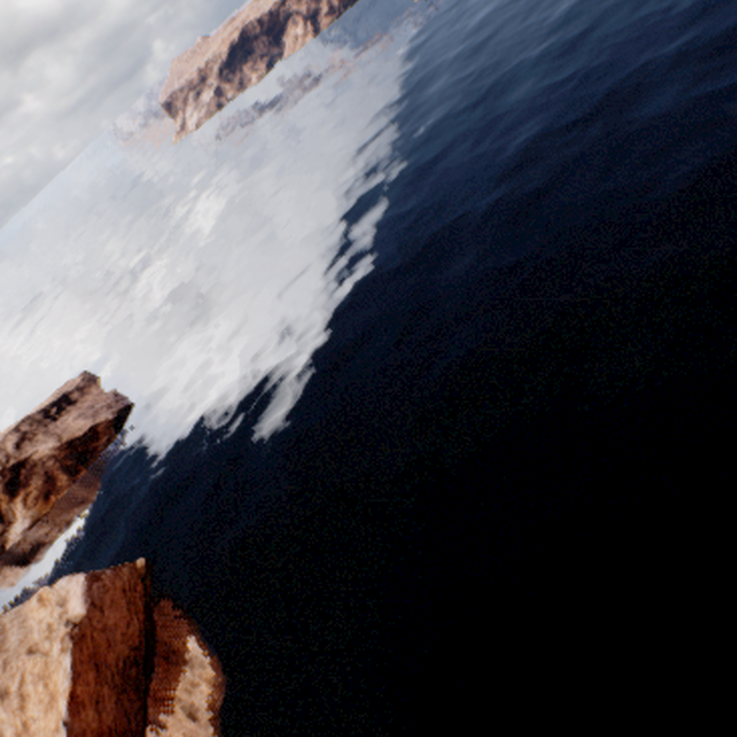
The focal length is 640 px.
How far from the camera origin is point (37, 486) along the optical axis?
6796 cm

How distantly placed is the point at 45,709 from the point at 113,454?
3594 cm

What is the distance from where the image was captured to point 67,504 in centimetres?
6638

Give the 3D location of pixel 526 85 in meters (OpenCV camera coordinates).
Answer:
(16.18, -30.06, 72.72)

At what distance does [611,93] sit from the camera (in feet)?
201

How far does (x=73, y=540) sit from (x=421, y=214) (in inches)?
1868

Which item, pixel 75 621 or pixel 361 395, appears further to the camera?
pixel 361 395

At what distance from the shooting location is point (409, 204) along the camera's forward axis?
6897 cm

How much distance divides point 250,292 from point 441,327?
33.7 meters

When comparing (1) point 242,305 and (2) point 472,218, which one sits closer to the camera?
(2) point 472,218

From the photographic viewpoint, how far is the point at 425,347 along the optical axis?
50252 mm

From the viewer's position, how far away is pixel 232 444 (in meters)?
56.1

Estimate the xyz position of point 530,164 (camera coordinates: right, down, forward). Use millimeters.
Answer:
(13885, -18114, 60581)

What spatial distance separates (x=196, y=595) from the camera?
4468 cm

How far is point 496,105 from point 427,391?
4170cm

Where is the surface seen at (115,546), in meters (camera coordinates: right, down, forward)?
(-22.97, 16.11, 55.09)

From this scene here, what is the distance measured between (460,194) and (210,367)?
31.3 meters

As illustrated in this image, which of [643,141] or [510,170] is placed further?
[510,170]

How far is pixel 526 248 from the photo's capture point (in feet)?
170

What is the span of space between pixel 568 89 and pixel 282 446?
4452cm

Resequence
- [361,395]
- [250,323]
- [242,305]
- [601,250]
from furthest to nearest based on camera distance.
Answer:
1. [242,305]
2. [250,323]
3. [361,395]
4. [601,250]

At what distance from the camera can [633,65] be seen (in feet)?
205

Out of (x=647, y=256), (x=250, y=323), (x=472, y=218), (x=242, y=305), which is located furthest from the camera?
(x=242, y=305)
